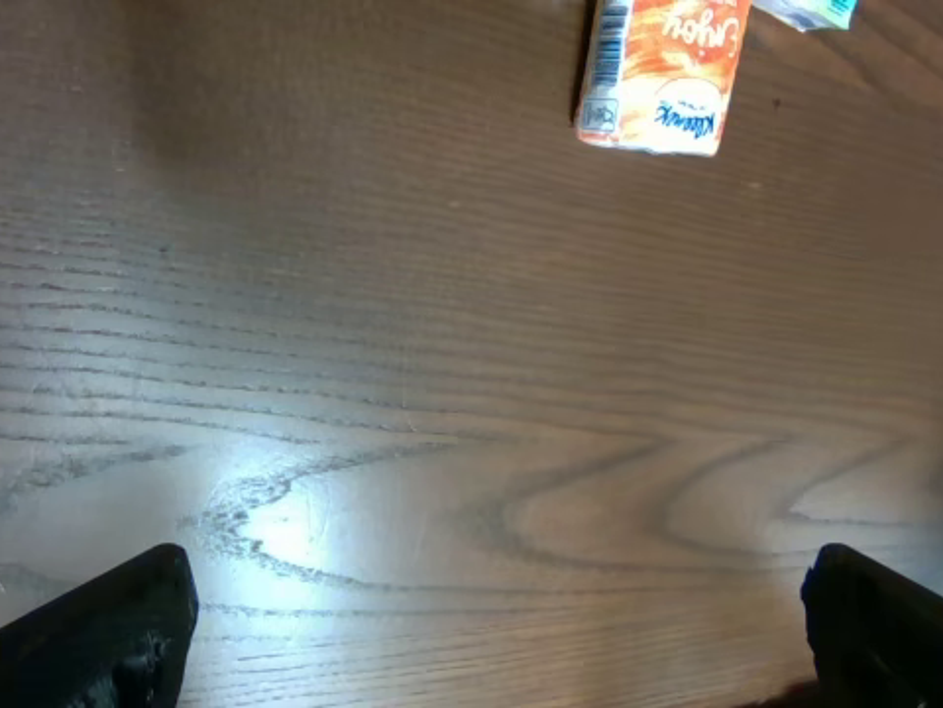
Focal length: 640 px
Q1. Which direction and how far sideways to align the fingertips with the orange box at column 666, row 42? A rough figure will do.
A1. 6 centimetres to the right.

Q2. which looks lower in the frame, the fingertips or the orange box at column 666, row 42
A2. The fingertips.

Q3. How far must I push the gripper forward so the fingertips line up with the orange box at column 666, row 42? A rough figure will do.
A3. 18 centimetres.

